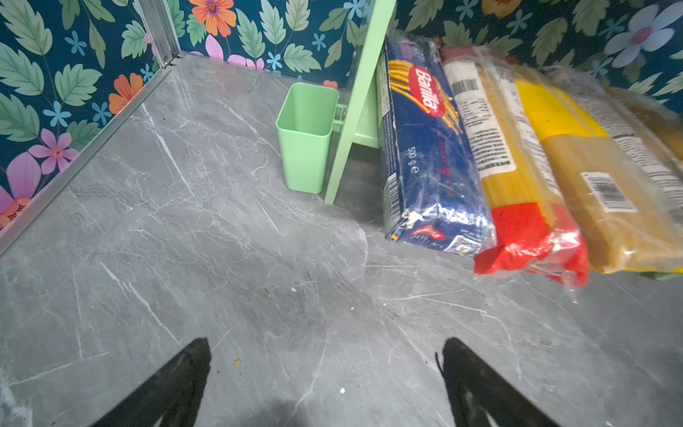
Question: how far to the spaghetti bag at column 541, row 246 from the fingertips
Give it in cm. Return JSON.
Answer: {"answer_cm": 15.9}

